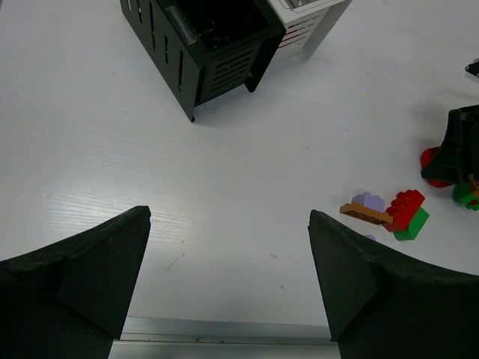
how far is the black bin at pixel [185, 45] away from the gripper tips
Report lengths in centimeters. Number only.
19.8
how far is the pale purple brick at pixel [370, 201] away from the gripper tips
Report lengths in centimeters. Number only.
31.0
